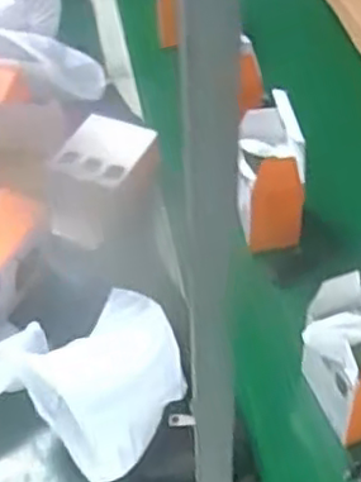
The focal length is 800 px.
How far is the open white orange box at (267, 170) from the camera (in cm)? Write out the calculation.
Endpoints: (272, 89), (272, 251)
Actual size ≈ 19.4 cm
Size in the image = 251 - 89 = 162 px
Distance = focal length · actual size / size in the image = 800 · 19.4 / 162 = 95.8 cm
